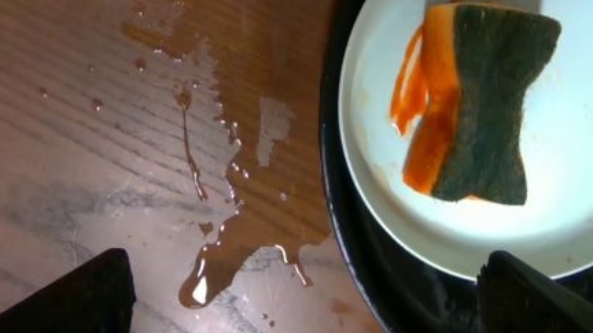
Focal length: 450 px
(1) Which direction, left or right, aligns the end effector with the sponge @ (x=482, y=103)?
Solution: right
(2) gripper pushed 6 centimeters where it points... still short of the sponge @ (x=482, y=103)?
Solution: yes
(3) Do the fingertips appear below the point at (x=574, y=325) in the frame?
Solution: no
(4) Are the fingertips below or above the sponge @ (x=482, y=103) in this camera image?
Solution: below
